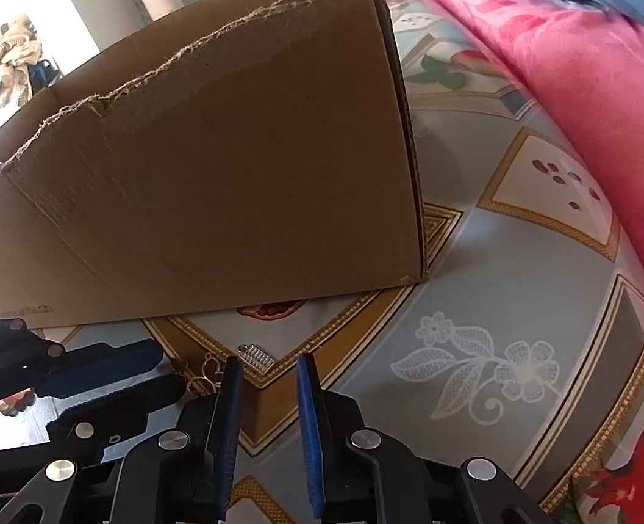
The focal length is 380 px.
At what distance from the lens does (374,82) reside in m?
0.084

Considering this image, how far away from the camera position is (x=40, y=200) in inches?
4.30

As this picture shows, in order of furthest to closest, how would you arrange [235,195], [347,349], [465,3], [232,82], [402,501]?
1. [465,3]
2. [347,349]
3. [235,195]
4. [232,82]
5. [402,501]

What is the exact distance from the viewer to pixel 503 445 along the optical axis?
0.092 metres

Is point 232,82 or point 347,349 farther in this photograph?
point 347,349

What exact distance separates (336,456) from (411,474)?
0.057 ft

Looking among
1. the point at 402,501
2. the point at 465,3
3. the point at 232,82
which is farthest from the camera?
the point at 465,3

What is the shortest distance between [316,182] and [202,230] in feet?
0.145

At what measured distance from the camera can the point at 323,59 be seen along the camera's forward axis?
8.0 centimetres

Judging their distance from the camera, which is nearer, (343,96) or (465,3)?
(343,96)

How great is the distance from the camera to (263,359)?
0.147 metres

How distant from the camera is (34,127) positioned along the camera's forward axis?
250 mm

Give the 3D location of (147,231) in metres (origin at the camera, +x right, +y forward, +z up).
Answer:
(-0.062, 0.124, 0.012)

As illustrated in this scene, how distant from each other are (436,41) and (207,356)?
0.297m

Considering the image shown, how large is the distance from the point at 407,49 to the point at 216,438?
32.0 centimetres

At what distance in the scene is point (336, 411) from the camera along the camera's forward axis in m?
0.090

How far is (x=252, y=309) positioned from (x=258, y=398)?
44 millimetres

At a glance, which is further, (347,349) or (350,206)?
(347,349)

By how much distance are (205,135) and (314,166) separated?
0.031 m

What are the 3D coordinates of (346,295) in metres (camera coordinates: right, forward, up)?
(0.010, 0.157, -0.014)

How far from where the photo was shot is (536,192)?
0.143 m

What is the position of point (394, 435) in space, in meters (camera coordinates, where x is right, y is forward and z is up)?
(0.025, 0.112, -0.056)

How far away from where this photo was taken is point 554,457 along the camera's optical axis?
3.21 inches
